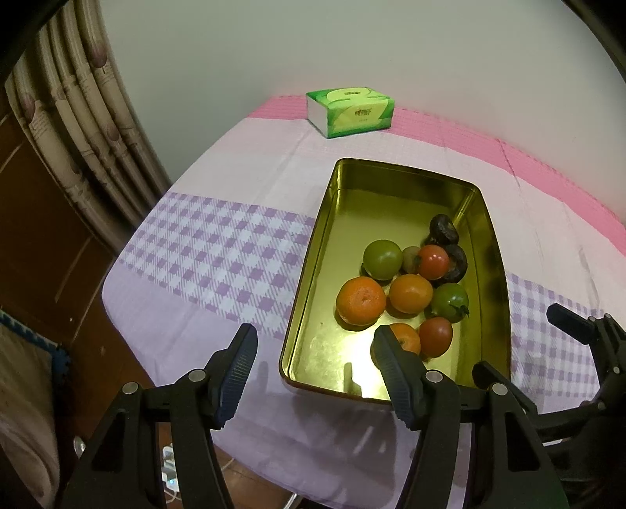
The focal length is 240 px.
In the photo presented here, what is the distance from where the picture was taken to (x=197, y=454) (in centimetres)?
4.2

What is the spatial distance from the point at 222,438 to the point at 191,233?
232 millimetres

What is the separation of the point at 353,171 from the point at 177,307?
0.806 feet

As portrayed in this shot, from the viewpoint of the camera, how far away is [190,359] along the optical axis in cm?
19.0

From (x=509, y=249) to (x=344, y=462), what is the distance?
301mm

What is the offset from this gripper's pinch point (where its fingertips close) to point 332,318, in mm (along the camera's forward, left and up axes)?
(76, -16, -12)

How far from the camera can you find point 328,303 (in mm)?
214

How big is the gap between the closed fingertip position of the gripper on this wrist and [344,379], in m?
0.079

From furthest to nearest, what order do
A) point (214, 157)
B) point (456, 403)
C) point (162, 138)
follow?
point (162, 138) → point (214, 157) → point (456, 403)

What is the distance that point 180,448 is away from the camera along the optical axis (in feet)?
0.137

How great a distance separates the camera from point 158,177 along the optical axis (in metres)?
0.885

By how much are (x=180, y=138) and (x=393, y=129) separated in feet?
2.515

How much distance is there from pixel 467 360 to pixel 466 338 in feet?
0.070

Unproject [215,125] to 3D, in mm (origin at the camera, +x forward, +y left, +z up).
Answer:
(637, 318, 450)

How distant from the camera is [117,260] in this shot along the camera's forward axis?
258mm

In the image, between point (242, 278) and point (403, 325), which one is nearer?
point (403, 325)

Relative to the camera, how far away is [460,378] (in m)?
0.167

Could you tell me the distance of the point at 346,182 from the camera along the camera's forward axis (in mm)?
279

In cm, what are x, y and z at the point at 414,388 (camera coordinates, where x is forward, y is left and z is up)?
(7.0, -3.5, -4.3)

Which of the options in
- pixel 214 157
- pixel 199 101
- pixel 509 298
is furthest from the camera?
pixel 199 101

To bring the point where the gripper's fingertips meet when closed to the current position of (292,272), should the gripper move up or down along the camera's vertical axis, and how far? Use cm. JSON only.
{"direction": "up", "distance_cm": 2.8}

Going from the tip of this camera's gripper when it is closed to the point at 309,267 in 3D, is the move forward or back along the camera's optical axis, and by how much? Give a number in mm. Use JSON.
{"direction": "forward", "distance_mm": 66}

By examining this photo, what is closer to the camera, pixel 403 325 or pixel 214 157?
pixel 403 325

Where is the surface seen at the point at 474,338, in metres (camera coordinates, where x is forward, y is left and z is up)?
(0.184, -0.152, -0.070)

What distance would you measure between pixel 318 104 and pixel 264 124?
13.0cm

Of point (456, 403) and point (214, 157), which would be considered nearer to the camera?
point (456, 403)

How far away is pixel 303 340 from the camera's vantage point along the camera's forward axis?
0.197 metres
